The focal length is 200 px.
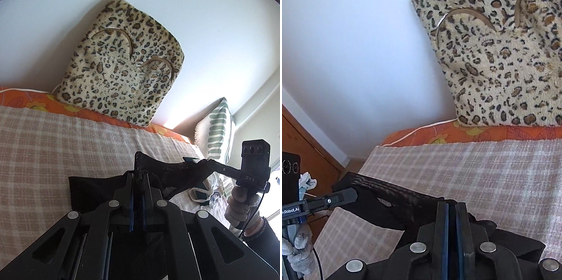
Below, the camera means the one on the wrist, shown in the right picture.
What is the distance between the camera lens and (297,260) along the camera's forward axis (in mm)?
220

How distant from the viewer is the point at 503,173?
31.1 centimetres

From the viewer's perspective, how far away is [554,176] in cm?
24.6

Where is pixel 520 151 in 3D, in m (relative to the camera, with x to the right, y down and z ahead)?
(0.167, 0.017, 0.321)

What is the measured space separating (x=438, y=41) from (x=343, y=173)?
5.291ft

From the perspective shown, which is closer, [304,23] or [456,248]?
[456,248]

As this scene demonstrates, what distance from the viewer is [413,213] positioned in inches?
7.72

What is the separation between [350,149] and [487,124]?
1379mm

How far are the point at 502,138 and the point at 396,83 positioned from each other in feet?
1.44

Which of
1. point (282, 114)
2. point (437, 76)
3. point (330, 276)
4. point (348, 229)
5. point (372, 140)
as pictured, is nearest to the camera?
point (330, 276)

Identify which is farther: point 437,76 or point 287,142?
point 287,142

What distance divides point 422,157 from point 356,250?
0.883 ft

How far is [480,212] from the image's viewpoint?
28.5cm

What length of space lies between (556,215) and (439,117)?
21.35 inches

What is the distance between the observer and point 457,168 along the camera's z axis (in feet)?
1.27

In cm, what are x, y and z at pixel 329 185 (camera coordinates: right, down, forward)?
(-81.5, 37.6, 161.8)

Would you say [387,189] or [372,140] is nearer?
[387,189]

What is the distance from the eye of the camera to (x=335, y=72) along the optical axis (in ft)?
2.74

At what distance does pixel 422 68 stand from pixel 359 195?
439mm

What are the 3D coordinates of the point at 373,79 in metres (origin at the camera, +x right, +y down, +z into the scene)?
(-0.184, -0.227, 0.728)

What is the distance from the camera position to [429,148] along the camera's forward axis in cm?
49.9

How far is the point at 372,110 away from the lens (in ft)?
3.01

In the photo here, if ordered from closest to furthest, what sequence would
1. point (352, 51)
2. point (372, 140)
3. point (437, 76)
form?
point (437, 76), point (352, 51), point (372, 140)
